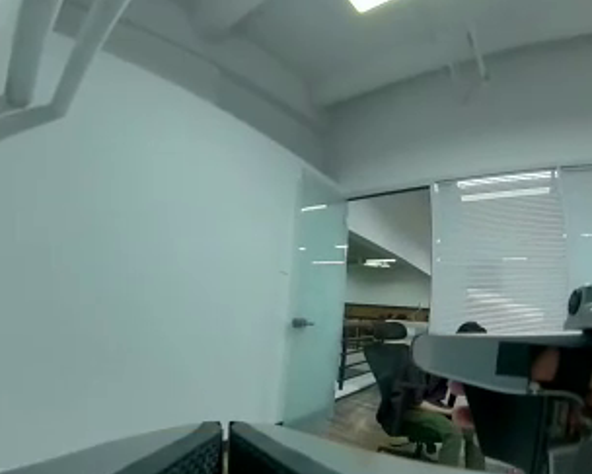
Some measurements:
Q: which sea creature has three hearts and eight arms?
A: that's the octopus.
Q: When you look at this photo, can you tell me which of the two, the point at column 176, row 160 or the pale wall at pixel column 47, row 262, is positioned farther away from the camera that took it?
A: the point at column 176, row 160
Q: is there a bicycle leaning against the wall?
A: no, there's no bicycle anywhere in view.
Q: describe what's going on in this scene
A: it's an indoor room that looks like an office, with plain pale walls and a glass door standing open. someone is sitting near a dark office chair on the right, partly hidden behind some equipment. through the doorway you can see a railing and more of the building.
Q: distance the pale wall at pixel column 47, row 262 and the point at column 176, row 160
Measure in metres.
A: ~0.95 m
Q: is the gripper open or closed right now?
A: i can't say for sure, since the dark parts at the bottom edge have only a thin gap between them but may not be the gripper's fingers.
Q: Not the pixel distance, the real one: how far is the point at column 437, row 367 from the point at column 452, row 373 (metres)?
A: ~0.01 m
